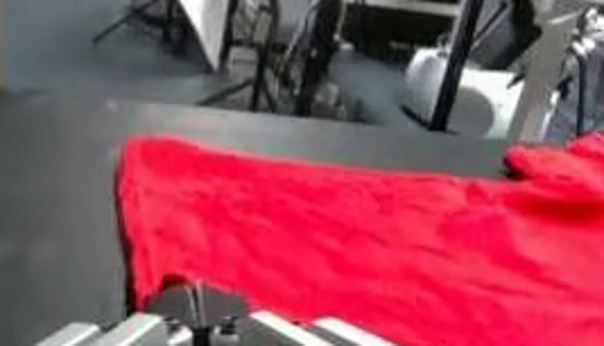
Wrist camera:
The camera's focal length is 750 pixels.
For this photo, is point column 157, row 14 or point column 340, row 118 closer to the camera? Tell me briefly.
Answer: Looks like point column 340, row 118.
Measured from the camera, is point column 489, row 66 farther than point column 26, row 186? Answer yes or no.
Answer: Yes
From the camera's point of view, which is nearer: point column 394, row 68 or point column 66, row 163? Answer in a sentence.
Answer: Pretty sure it's point column 66, row 163.
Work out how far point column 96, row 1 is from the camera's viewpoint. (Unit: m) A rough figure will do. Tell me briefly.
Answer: Estimated at 3.8 meters.
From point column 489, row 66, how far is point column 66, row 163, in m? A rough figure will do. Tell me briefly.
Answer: ~2.9 meters
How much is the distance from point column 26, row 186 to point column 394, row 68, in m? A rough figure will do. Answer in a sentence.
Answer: It's about 3.4 meters.
